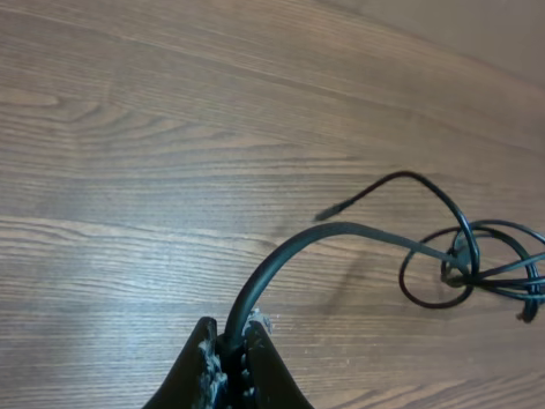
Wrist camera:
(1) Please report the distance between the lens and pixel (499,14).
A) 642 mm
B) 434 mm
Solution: A
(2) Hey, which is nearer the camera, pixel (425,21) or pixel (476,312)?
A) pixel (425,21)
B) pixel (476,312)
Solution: B
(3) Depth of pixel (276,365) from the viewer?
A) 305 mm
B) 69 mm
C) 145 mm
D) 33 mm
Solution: B
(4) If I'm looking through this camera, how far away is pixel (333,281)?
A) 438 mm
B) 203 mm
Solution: A
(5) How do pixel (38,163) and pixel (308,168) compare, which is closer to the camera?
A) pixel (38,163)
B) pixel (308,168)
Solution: A
